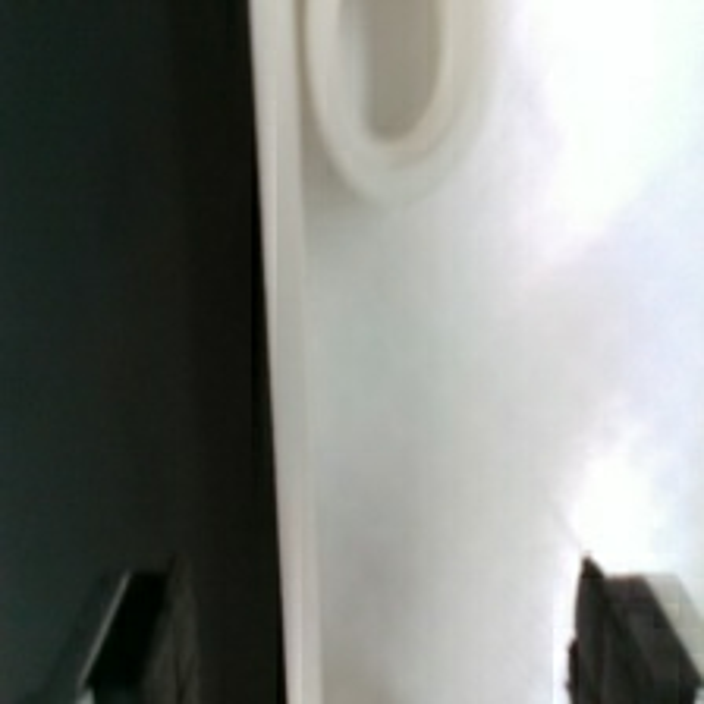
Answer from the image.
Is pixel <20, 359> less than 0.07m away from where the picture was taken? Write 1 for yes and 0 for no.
0
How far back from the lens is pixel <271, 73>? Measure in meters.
approximately 0.110m
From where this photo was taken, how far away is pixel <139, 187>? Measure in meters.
approximately 0.111m
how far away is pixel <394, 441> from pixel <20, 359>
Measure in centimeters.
approximately 8.8cm
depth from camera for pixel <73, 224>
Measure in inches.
approximately 4.4in
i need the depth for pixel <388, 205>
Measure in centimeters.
approximately 11.6cm
